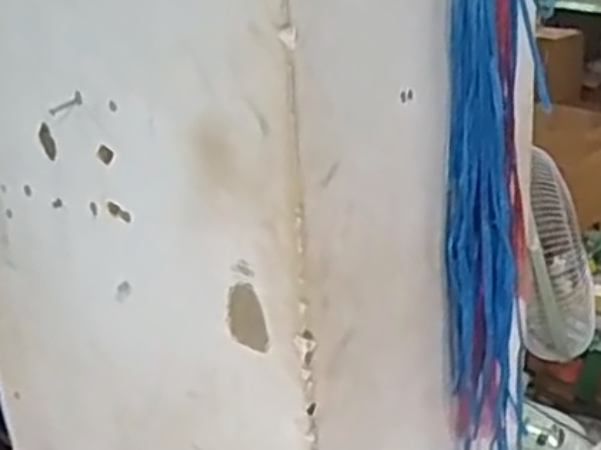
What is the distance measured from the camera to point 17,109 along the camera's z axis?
1.065 meters

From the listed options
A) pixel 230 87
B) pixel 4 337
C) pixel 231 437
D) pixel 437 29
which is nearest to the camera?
pixel 230 87

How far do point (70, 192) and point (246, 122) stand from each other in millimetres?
314

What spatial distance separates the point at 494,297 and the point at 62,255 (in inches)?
20.88

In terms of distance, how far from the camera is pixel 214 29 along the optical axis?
82.2cm

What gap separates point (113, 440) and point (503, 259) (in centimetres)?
57.2

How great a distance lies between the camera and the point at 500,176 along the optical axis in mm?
1003

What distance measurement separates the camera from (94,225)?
1047 millimetres

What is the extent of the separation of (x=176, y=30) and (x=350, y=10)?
0.555 ft

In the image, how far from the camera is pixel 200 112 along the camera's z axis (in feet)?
2.805

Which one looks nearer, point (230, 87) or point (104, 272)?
point (230, 87)

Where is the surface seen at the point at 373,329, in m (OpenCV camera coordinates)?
(0.078, 0.111, 0.968)

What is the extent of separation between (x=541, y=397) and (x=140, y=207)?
3.174ft

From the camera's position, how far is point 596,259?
2.146 meters

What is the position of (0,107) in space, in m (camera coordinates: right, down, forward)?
(-0.357, -0.140, 1.101)

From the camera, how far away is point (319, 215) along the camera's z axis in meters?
0.862

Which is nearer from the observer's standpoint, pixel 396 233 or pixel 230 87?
pixel 230 87

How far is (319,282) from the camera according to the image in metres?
0.886

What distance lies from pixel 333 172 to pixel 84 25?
0.992 ft

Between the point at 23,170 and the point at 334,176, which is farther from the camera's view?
the point at 23,170

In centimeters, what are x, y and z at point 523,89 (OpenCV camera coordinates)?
(25.2, -15.4, 101.1)

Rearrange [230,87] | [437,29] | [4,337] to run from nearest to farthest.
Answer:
1. [230,87]
2. [437,29]
3. [4,337]

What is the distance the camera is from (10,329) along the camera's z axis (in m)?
1.294
